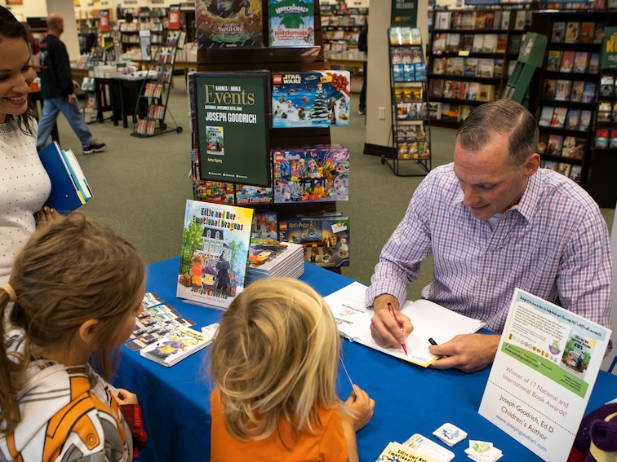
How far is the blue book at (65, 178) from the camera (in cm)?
171.1
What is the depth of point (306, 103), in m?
2.723
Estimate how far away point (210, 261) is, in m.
1.849
